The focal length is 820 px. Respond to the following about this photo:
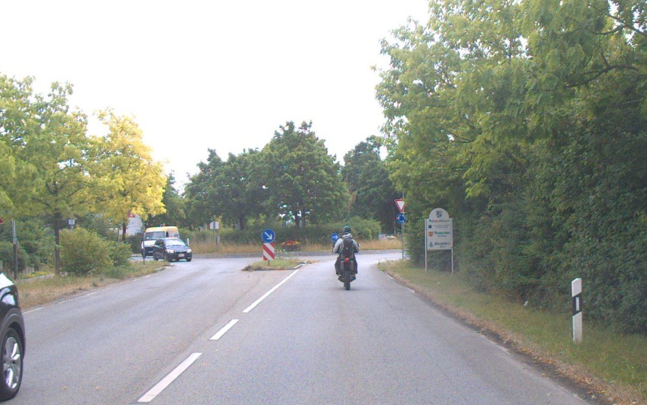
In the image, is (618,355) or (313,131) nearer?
(618,355)

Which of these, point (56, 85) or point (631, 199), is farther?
point (56, 85)

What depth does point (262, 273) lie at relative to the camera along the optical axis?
3282cm

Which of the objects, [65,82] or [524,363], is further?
[65,82]

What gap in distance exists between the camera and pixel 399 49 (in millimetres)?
21135

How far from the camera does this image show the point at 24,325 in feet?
26.5

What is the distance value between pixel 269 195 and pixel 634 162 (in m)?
57.9

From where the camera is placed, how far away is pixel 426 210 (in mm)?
35158

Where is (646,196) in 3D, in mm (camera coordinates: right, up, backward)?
(4661, 80, -11725)

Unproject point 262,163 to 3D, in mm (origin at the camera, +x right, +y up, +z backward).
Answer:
(-4723, 2839, -63600)

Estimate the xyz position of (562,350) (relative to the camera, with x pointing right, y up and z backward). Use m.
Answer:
(3.03, -1.79, -10.25)

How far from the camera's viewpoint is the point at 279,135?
213 ft

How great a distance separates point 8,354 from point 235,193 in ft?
192

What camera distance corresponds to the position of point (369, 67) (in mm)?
22824

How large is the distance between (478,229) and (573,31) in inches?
444

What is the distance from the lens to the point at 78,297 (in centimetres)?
2280

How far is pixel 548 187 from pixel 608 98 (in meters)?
4.06

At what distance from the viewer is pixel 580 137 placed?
45.4ft

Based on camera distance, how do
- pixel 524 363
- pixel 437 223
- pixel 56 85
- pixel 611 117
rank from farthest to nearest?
pixel 437 223 > pixel 56 85 > pixel 611 117 > pixel 524 363

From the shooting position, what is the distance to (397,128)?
22223mm

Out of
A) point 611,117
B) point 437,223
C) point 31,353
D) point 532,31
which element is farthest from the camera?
point 437,223

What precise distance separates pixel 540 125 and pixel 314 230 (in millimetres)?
51044

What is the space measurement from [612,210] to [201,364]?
6.93 m
